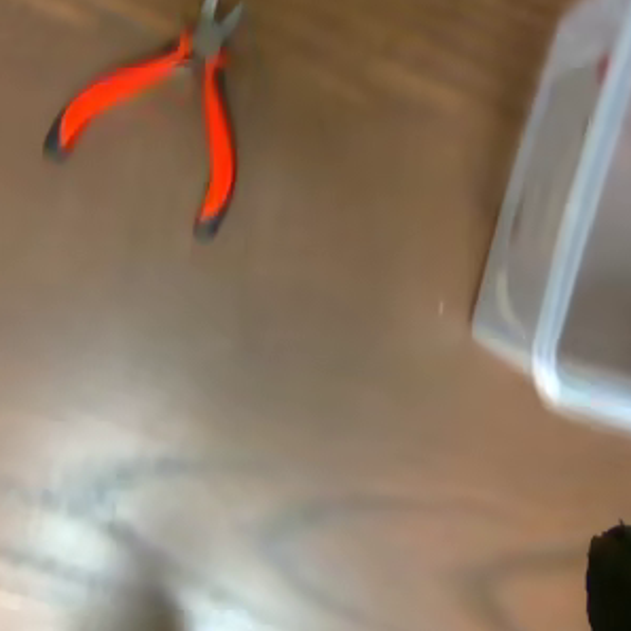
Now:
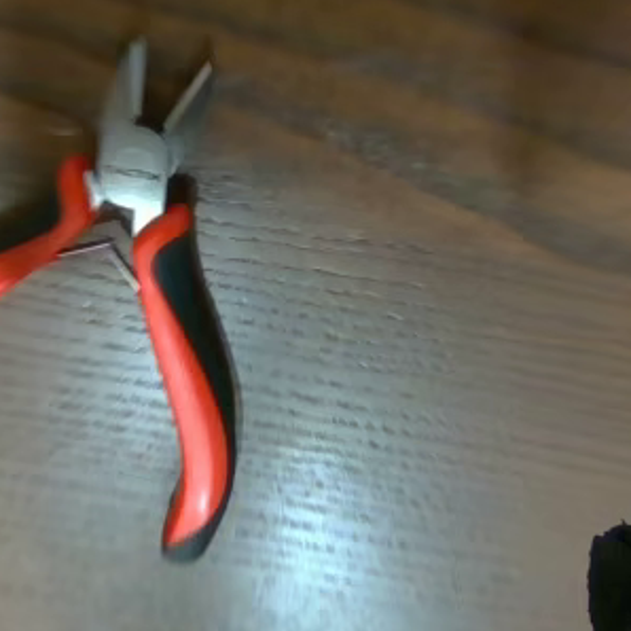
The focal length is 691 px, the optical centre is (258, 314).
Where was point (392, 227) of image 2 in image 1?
[311, 84]
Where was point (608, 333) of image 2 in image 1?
[405, 144]
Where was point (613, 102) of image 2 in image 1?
[399, 41]
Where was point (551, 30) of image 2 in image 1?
[374, 11]
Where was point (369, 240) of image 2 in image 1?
[301, 89]
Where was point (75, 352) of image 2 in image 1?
[164, 130]
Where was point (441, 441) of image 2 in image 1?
[332, 193]
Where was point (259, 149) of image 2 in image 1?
[257, 44]
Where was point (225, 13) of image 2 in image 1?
out of view
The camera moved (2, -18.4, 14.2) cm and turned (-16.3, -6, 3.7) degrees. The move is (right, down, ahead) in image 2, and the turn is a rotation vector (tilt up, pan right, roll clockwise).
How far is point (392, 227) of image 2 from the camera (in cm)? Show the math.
In image 1: (311, 84)
Lens distortion: small
Without the rotation = (311, 84) rotated by (16.3, 6, -3.7) degrees = (375, -176)
Parallax in y = -176 − 227 = -403 px
Pixels from centre = -176 − 314 = -490 px
Depth = (focal length × move down − pixels from centre × move ahead) / parallax = (691 × (-18.4) − (-490) × 14.2) / (-403) = (-12714.4 − (-6958)) / (-403) = -5756.4 / (-403) = 14.3 cm
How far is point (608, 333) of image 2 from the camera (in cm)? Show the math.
In image 1: (405, 144)
Lens distortion: small
Without the rotation = (405, 144) rotated by (16.3, 6, -3.7) degrees = (487, -110)
Parallax in y = -110 − 333 = -443 px
Pixels from centre = -110 − 314 = -424 px
Depth = (focal length × move down − pixels from centre × move ahead) / parallax = (691 × (-18.4) − (-424) × 14.2) / (-443) = (-12714.4 − (-6020.8)) / (-443) = -6693.6 / (-443) = 15.1 cm
